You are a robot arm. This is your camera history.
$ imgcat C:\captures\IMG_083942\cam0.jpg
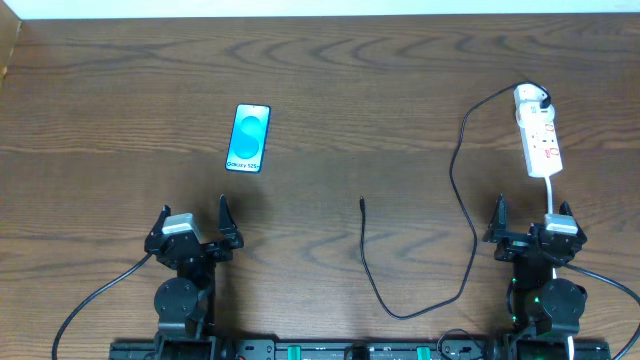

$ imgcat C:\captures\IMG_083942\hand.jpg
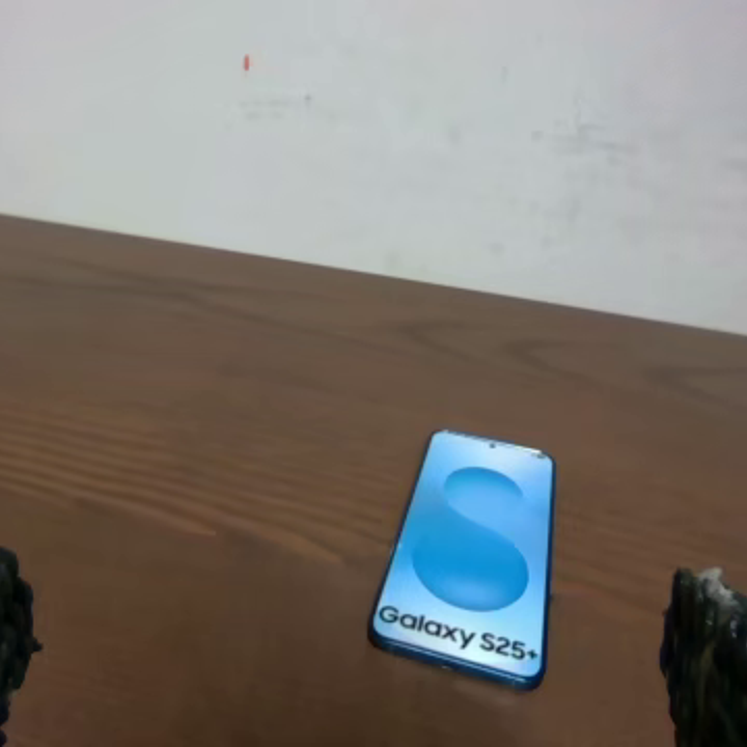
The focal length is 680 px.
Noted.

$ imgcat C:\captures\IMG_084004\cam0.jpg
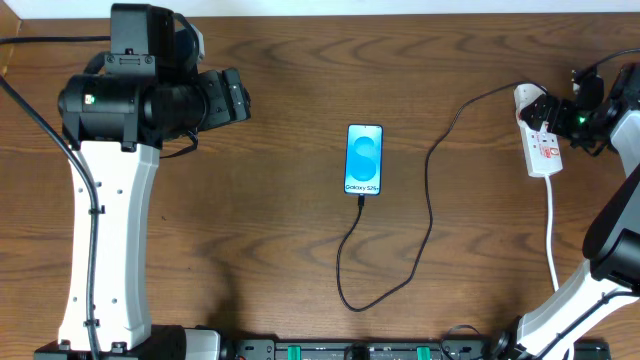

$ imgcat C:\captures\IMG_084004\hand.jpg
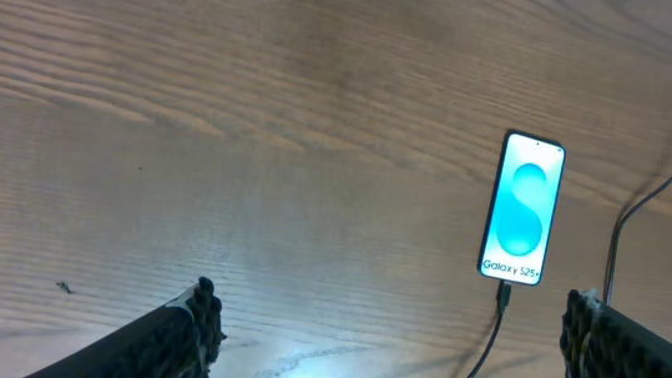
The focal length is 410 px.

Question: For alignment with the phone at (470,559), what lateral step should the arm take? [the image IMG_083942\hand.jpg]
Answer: Maybe 0.056 m to the right.

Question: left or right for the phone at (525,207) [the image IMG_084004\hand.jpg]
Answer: Right.

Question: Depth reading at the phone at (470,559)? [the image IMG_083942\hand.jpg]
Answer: The depth is 0.322 m.

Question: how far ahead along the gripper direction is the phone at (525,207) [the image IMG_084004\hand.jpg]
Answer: Looks like 0.311 m.

